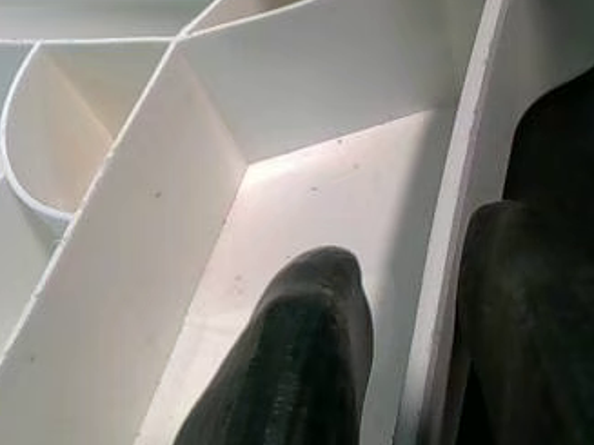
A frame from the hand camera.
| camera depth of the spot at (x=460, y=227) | 9.7 centimeters |
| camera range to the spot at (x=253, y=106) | 15.0 centimeters |
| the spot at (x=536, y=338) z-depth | 6.7 centimeters |
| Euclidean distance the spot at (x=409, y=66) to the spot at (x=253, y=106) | 3.2 centimeters |
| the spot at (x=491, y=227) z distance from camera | 9.3 centimeters |
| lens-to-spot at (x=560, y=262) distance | 8.1 centimeters |
